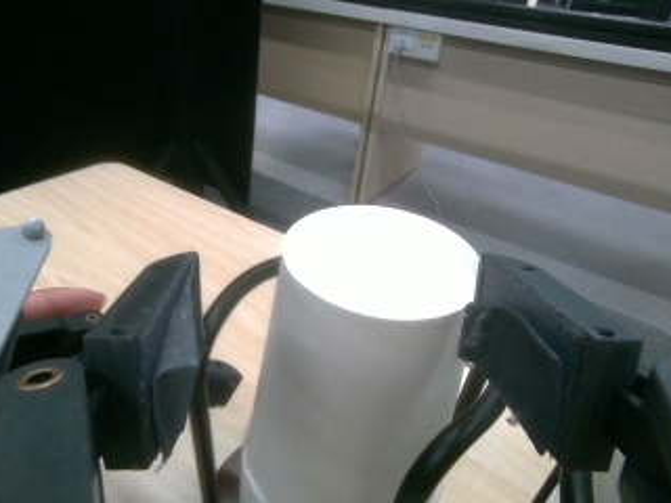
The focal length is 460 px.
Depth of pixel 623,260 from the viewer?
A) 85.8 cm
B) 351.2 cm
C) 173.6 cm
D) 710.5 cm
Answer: C
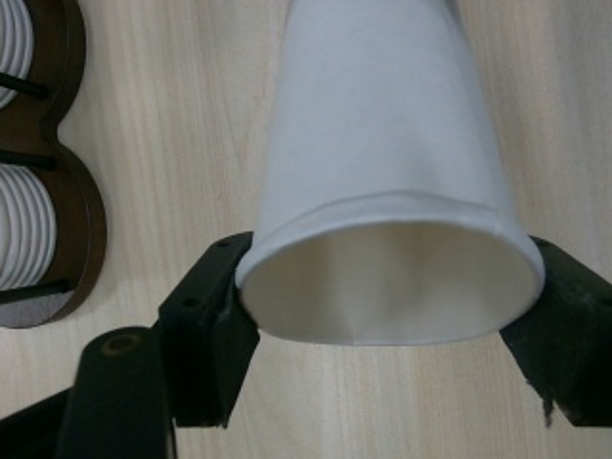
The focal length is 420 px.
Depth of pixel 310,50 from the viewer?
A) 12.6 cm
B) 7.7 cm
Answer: B
